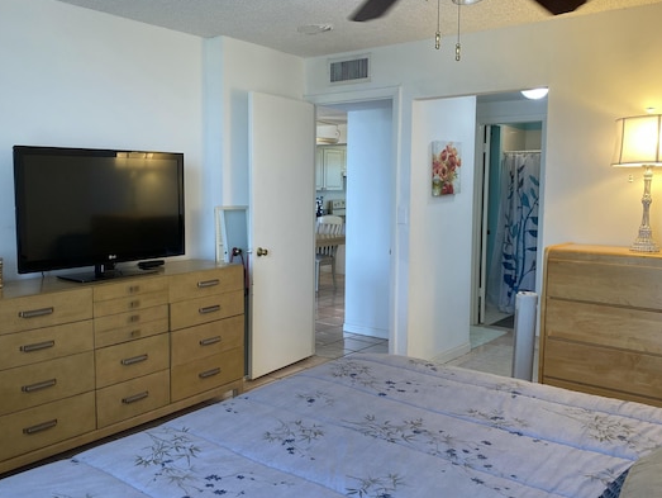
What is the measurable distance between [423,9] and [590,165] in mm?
1347

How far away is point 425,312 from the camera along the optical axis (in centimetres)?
449

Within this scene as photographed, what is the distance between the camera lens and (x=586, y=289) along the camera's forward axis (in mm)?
3091

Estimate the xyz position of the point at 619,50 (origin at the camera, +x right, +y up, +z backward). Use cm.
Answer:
(165, 114, -328)

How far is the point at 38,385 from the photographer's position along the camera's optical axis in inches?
106

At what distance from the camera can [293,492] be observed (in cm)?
134

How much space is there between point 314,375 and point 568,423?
0.90 meters

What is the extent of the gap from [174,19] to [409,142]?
1.81 metres

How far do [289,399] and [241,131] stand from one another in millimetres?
2646

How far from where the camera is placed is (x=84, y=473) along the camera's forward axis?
1413 millimetres

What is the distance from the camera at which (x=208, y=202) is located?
4079 millimetres

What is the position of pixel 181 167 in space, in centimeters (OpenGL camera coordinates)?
(-94, 51, -356)

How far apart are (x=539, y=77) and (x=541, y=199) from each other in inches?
29.8

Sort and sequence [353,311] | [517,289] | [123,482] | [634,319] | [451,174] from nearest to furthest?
1. [123,482]
2. [634,319]
3. [451,174]
4. [353,311]
5. [517,289]

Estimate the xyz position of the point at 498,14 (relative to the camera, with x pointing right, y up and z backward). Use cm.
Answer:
(98, 138, -335)

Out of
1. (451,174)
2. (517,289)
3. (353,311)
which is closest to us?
(451,174)

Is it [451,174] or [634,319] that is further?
[451,174]

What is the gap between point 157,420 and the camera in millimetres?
3459

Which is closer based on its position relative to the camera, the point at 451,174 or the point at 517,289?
the point at 451,174

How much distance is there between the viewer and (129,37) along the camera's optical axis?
3.54 meters

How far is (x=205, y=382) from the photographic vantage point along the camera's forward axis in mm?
3551

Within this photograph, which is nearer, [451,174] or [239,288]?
[239,288]

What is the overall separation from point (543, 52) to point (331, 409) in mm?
2750
